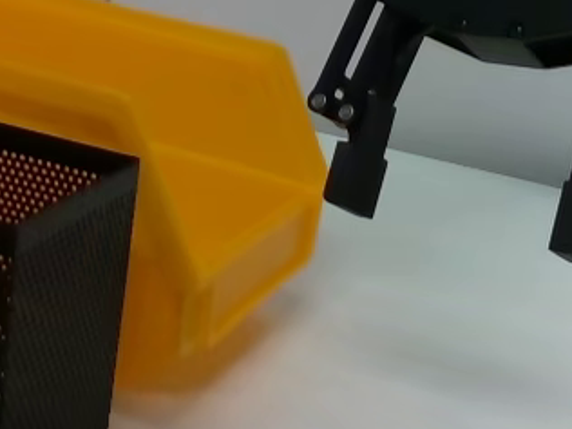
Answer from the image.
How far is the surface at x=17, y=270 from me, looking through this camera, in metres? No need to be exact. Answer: It's about 0.30m away.
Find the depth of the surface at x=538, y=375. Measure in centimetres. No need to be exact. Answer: Around 50cm.
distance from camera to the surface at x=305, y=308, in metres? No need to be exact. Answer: 0.53m from the camera.
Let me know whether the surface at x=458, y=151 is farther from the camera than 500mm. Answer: Yes
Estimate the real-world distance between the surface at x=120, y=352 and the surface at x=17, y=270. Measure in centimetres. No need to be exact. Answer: I get 13cm.
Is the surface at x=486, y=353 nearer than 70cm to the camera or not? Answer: Yes
